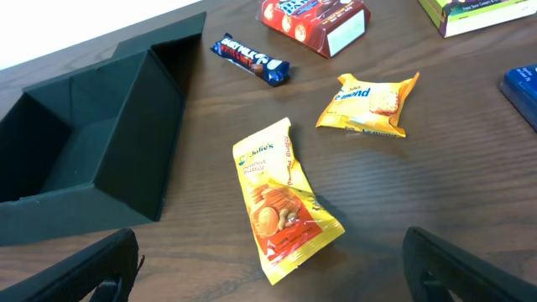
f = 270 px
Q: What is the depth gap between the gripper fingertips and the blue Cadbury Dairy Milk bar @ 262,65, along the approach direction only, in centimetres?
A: 25.5
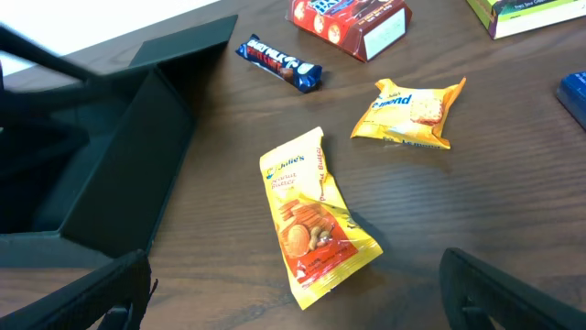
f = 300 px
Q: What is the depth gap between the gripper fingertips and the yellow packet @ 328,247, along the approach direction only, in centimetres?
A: 8.1
